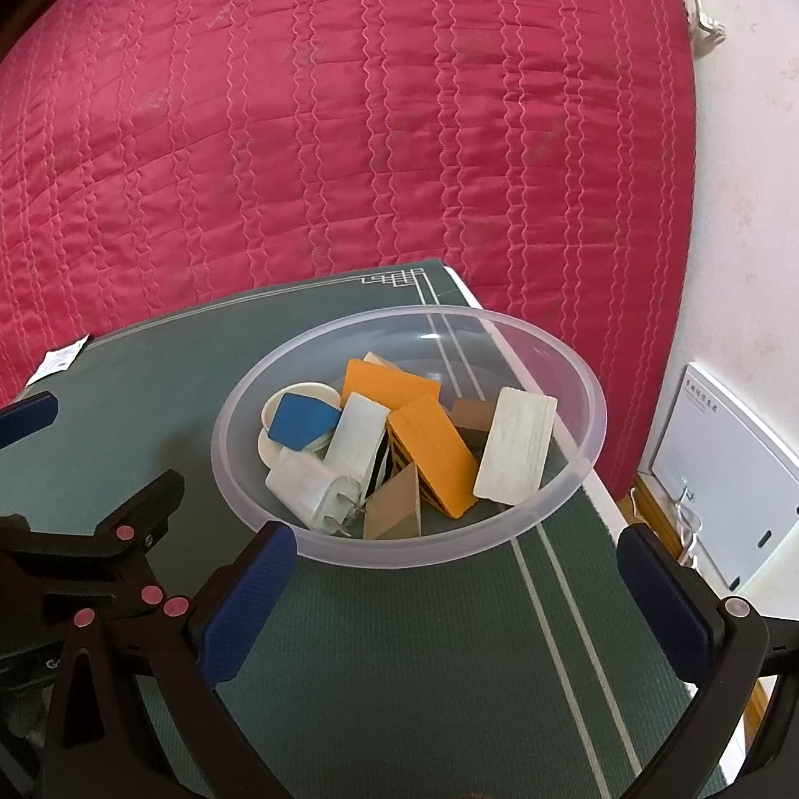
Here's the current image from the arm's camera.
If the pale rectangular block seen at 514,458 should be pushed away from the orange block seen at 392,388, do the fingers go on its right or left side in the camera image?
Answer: Left
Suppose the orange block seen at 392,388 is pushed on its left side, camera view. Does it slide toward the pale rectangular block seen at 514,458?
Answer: Yes
